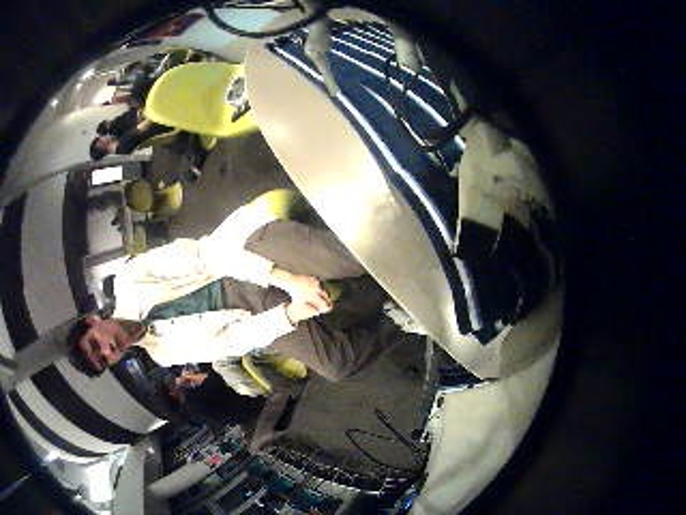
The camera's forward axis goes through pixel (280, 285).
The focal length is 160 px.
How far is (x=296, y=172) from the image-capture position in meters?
0.15

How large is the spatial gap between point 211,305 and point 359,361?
0.56 metres

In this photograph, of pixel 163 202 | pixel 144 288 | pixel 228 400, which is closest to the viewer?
pixel 144 288

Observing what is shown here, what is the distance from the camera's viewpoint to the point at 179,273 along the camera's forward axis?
0.47 meters

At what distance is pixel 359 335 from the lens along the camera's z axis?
1.733 ft

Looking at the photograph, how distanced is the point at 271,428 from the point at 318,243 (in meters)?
1.13

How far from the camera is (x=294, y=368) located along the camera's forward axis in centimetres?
137.4

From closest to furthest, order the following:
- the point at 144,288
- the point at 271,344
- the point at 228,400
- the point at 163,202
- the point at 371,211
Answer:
1. the point at 371,211
2. the point at 144,288
3. the point at 271,344
4. the point at 228,400
5. the point at 163,202

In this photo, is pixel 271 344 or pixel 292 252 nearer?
pixel 292 252

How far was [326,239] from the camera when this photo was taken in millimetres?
420

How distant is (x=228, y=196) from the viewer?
1.35 meters

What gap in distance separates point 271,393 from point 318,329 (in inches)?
32.53

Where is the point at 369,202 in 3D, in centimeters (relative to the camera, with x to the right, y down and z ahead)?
(8.1, -7.5, 12.3)

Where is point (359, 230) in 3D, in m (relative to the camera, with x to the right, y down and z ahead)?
(0.075, -0.052, 0.138)

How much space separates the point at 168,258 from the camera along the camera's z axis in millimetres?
449

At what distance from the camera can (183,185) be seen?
1.84 meters

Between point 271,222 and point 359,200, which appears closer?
point 359,200

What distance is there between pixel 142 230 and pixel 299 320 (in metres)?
3.15

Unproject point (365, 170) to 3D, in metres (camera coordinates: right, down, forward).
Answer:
(0.077, -0.104, 0.114)

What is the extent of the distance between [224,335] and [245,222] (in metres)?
0.42

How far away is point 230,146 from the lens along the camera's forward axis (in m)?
1.14

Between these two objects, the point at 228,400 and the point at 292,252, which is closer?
the point at 292,252

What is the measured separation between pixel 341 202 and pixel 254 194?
1.24 meters
